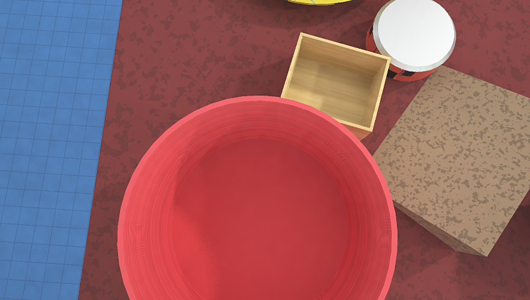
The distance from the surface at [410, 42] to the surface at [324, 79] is 9.2 cm.
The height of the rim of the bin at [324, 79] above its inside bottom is 4.7 cm.
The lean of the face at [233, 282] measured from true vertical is 90°.
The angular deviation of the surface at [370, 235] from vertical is 3°.
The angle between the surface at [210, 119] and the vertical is 2°.
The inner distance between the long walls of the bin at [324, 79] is 7.0 cm.
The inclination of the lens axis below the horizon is 80°.
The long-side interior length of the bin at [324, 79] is 8.4 cm.
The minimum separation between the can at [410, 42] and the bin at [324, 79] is 0.6 cm.
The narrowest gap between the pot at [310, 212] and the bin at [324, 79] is 1.7 cm.
